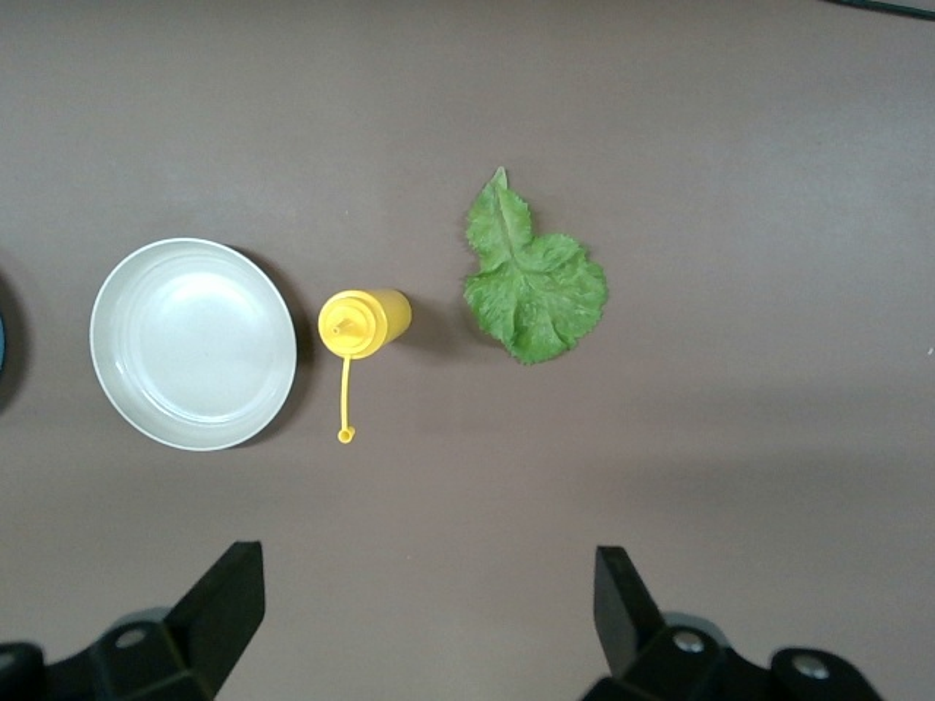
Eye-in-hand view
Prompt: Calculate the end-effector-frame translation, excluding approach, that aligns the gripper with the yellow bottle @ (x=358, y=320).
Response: Relative to where the gripper currently aims, the yellow bottle @ (x=358, y=320) lies 6.2 centimetres left and 5.6 centimetres up.

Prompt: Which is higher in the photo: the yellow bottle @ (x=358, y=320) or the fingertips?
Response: In the photo, the yellow bottle @ (x=358, y=320) appears higher than the fingertips.

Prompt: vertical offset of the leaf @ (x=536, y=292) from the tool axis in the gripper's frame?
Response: Aligning the fingers with the leaf @ (x=536, y=292), as seen in the wrist camera, takes a vertical move of 7.3 centimetres up.

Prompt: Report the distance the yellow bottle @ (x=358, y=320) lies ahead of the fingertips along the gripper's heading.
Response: Only counting the approach direction, the yellow bottle @ (x=358, y=320) is forward of the fingertip plane by 22.1 centimetres.

